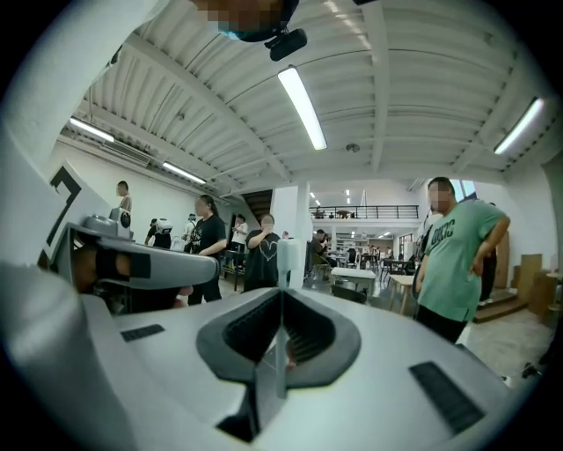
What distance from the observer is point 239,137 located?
1561 millimetres

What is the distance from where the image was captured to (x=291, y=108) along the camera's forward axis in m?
1.193
